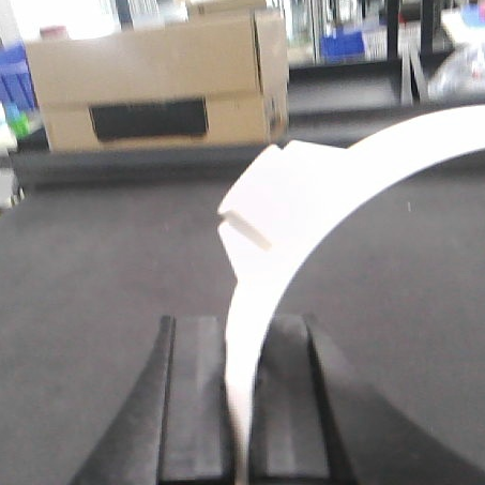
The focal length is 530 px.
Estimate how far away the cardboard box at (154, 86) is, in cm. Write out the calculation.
Physical span ≈ 49.1 cm
Edge pixels: (37, 98), (287, 74)
Apparent span = √((287 - 37)² + (98 - 74)²) = 251 px
Distance = focal length · physical span / apparent span = 530 · 49.1 / 251 = 103.7 cm
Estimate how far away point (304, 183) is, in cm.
11.1
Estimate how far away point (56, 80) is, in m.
1.015
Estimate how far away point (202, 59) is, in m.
0.935
